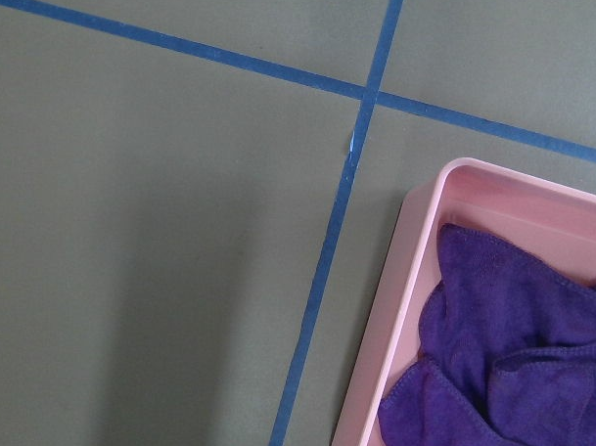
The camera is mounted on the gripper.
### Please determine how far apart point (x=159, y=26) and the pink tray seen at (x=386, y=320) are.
approx 0.266 m

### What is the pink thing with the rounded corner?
It is an open plastic bin or tray.

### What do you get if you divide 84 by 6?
14

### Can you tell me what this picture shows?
It shows a pink bin with purple cloth inside, sitting on a grey surface marked with crossing blue lines.

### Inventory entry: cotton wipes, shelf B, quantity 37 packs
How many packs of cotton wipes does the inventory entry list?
37 packs

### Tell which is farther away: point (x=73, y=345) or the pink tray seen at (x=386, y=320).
Probably point (x=73, y=345).

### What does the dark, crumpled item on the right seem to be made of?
It seems to be made of soft fabric.

